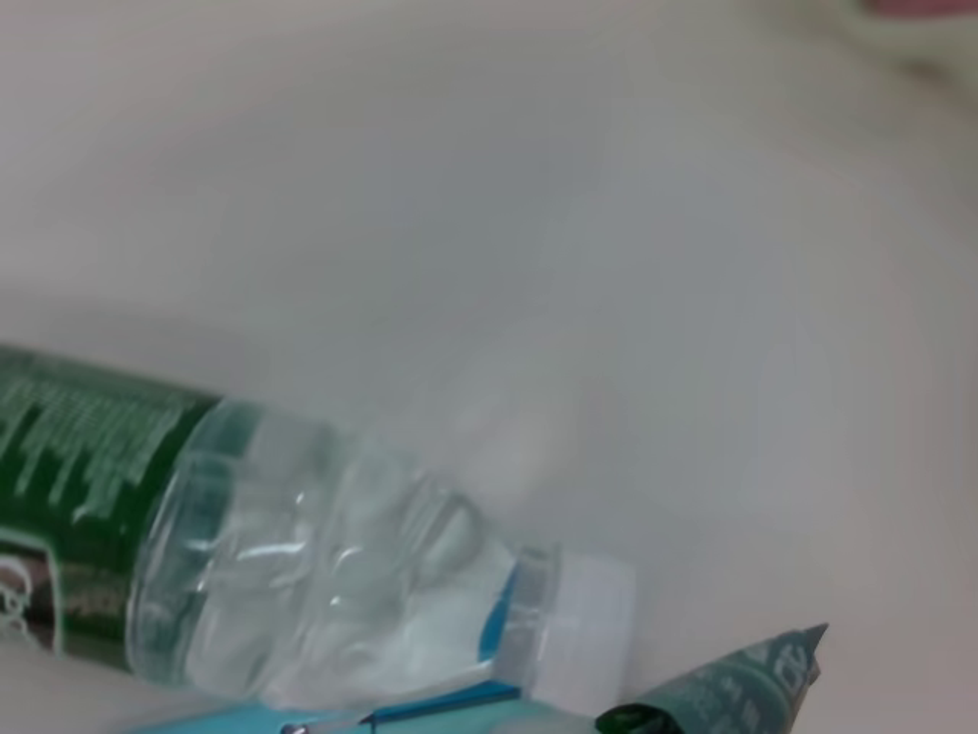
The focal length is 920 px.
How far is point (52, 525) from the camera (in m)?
0.17
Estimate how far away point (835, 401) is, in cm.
25.2
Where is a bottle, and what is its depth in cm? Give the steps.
Position in the image: (233, 549)
Endpoints: (266, 704), (331, 426)
Apparent span = sqrt((331 - 266)^2 + (704 - 426)^2) = 285 px
Actual span ≈ 5.7 cm
Distance from the camera = focal length * actual span / apparent span = 920 * 5.7 / 285 = 18.4 cm
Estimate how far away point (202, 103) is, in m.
0.28
